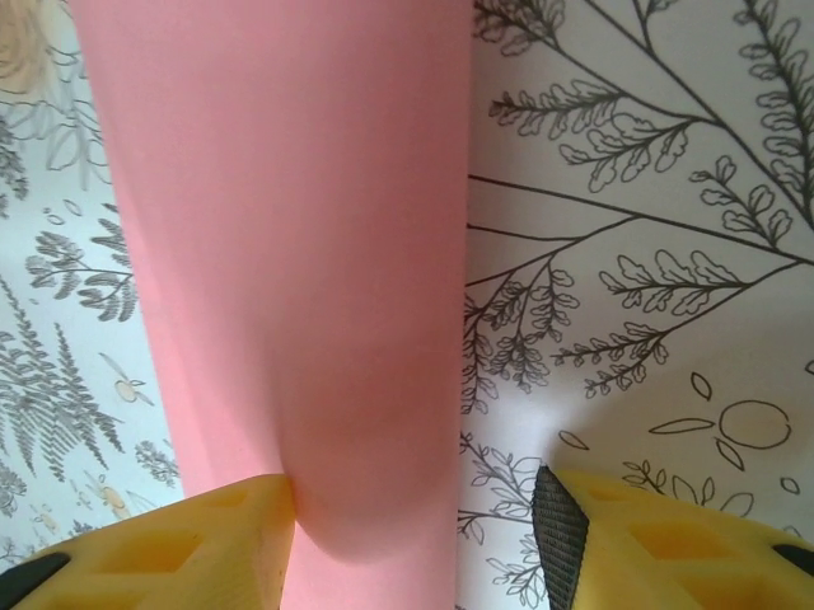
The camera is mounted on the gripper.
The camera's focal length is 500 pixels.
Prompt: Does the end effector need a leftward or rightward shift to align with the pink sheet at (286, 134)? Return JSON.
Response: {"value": "left"}

